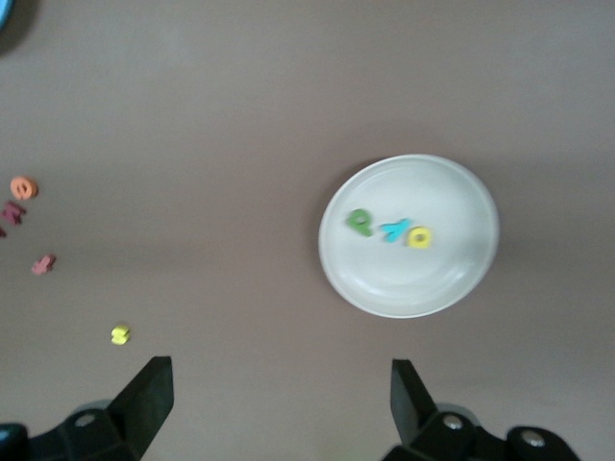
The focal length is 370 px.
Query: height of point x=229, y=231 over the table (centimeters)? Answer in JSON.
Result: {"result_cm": 0.0}
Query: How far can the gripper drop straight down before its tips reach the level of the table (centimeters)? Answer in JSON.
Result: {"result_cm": 29.1}
